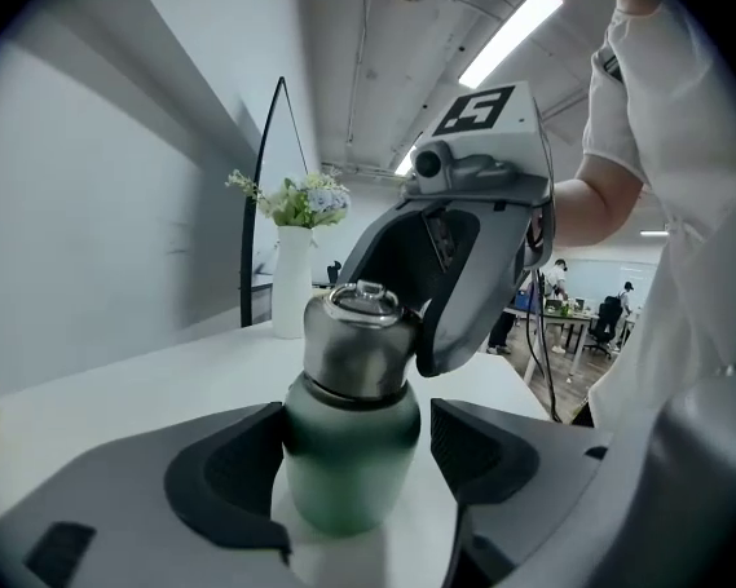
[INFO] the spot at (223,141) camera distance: 63.7 cm.
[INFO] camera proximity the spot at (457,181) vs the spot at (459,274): The spot at (459,274).
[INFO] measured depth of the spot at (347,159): 377.4 cm.
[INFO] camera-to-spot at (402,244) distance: 14.6 cm.
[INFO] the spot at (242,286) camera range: 61.3 cm.
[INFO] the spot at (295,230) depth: 37.7 cm.
